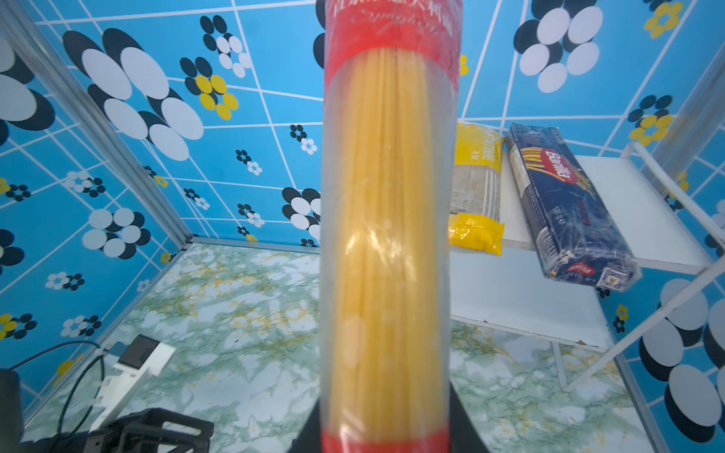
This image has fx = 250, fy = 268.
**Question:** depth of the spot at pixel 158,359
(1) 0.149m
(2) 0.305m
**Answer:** 2

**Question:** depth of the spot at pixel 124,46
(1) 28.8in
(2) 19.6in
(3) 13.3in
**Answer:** 2

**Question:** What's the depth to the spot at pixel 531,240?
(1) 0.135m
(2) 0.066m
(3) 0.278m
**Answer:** 3

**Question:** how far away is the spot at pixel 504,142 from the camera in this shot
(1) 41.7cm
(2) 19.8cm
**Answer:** 1

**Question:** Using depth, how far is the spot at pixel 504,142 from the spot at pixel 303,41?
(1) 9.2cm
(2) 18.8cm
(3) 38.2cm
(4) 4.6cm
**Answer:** 3

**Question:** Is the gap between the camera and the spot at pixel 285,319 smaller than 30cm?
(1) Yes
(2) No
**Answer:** 2

